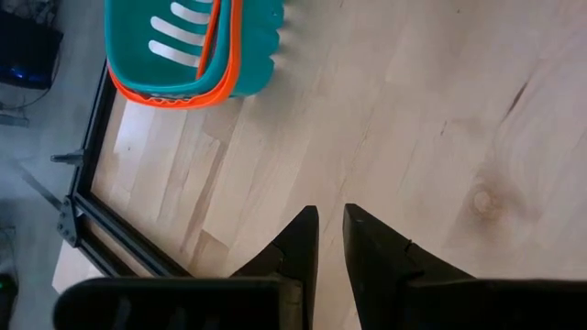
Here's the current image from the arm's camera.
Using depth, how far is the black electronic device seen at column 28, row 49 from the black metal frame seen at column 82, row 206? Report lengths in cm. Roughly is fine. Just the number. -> 258
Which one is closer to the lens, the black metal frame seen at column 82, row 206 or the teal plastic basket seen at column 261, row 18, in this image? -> teal plastic basket
